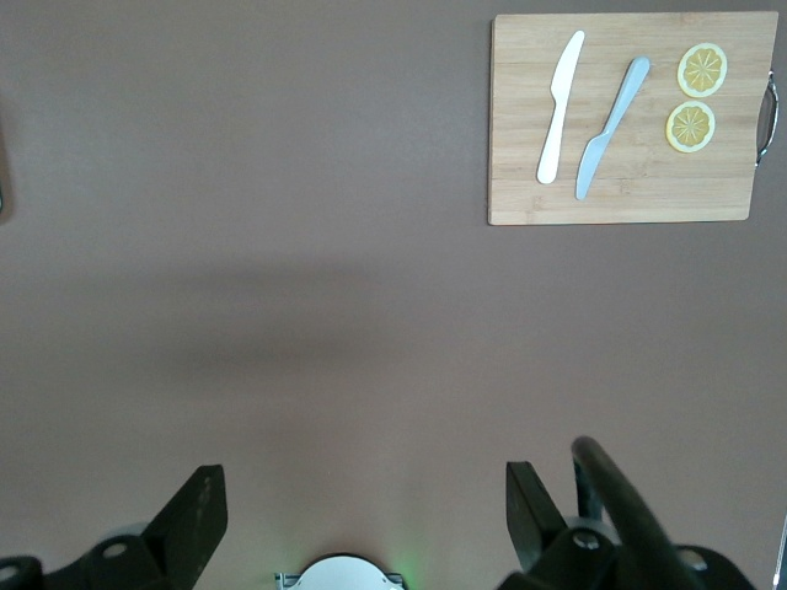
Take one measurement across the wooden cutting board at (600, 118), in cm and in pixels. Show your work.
Actual size ≈ 32.2 cm
Endpoints: (491, 118), (758, 118)
Apparent size = 758 − 491 = 267 px
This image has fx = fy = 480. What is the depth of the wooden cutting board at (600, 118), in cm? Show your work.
Depth = focal length × actual size ÷ apparent size = 480 × 32.2 ÷ 267 = 57.9 cm
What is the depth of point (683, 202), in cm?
58.7
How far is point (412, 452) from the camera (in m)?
0.659
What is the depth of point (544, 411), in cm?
65.0
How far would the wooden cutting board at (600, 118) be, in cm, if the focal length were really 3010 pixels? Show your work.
Depth = focal length × actual size ÷ apparent size = 3010 × 32.2 ÷ 267 = 363.0 cm
